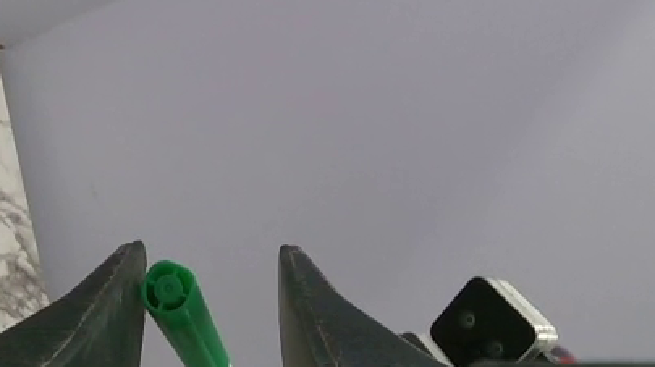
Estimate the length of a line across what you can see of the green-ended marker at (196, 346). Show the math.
Physical span ≈ 1.0 cm
Edge pixels: (178, 356), (218, 336)
Span in the image = √((218 − 178)² + (356 − 336)²) = 45 px
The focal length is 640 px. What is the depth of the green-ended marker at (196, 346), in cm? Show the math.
Distance = focal length × physical span ÷ span in the image = 640 × 1.0 ÷ 45 = 14.2 cm
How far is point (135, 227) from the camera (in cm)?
82.1
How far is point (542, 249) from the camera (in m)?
0.69
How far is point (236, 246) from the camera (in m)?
0.78
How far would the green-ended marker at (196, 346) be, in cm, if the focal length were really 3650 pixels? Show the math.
Distance = focal length × physical span ÷ span in the image = 3650 × 1.0 ÷ 45 = 81.1 cm
